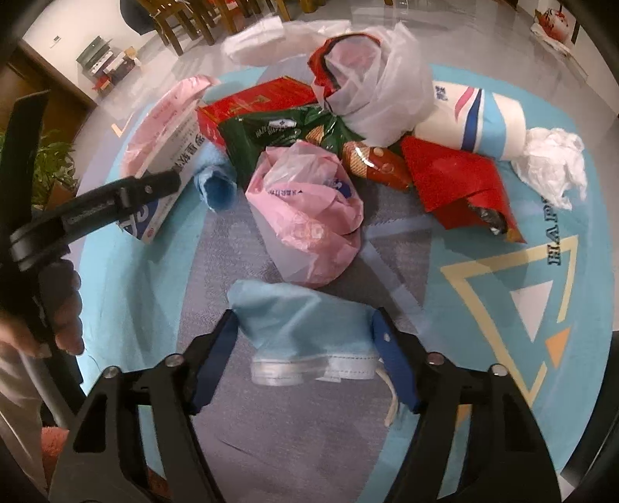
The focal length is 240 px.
Input: Order the green snack wrapper at (267, 139) and the white plastic bag at (379, 89) by distance to the camera: which is closest?
Output: The white plastic bag is nearer the lens.
Input: How much distance separates the camera from the paper roll at (476, 115)? Round it.
Output: Looks like 11 cm.
Input: I need to know which of the spot at (443, 69) and the light-blue disposable face mask at (302, 329) is farther from the camera.
Output: My answer is the spot at (443, 69).
Input: Of the spot at (186, 209) and the spot at (235, 372), which lies nearer to the camera?
Output: The spot at (235, 372) is nearer the lens.
Input: does the spot at (265, 252) sit further than 7.8 cm away from the lens
(yes/no)
Output: Yes.
Input: How far back from the lens is the spot at (510, 290)? Round it.
Output: Around 12 cm.
